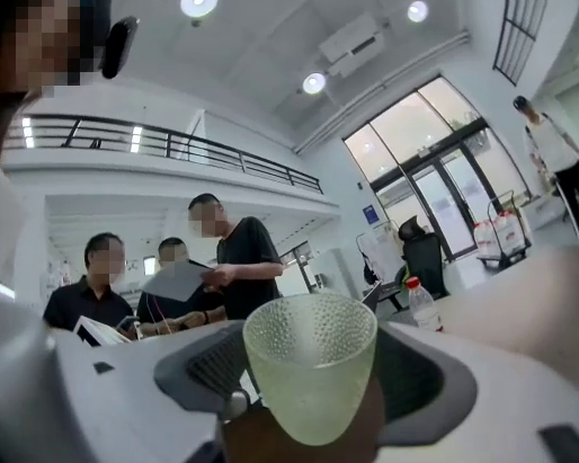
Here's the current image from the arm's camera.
Going straight from the cup seen at (311, 341) to point (311, 277) covers five hundred one centimetres.
Going straight from point (346, 340) to point (424, 104) covers five hundred fifty-two centimetres.
Going straight from point (319, 80) to point (220, 117) covers two hundred thirty-six centimetres.
